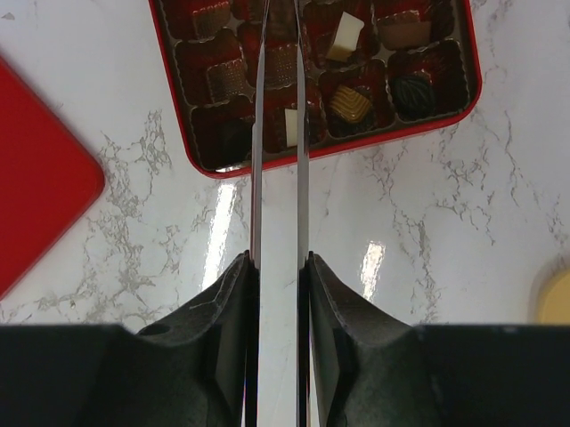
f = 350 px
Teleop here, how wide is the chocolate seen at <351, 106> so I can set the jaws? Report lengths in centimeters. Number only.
2.6
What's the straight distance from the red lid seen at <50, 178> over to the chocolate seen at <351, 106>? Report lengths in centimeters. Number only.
25.9
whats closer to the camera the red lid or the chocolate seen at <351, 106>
chocolate
